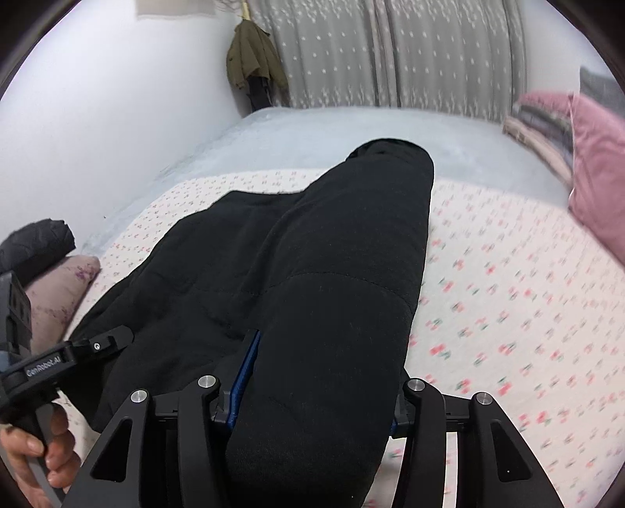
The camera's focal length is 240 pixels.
How far from the camera would you say point (200, 196) is? (in cm)
42.7 centimeters
Which one is closer to the lens, point (503, 355) or point (415, 82), in this image?
point (503, 355)
Is point (389, 199) nearer than 20 centimeters to the camera or not? Write 1 for yes and 0 for no.
1
Could you check which is nearer to the camera, point (268, 130) or point (334, 112)?
point (268, 130)
What's the distance to point (170, 202) from the camera position? (in cm)
44.0 centimeters
